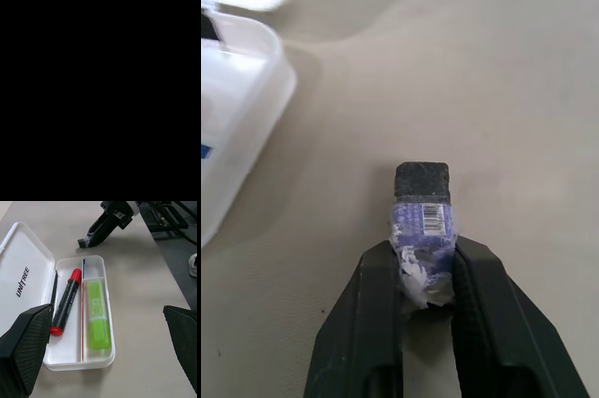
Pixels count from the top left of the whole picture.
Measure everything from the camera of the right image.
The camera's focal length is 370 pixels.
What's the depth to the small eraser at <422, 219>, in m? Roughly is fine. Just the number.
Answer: 0.09
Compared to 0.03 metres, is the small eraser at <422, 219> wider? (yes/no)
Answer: No.
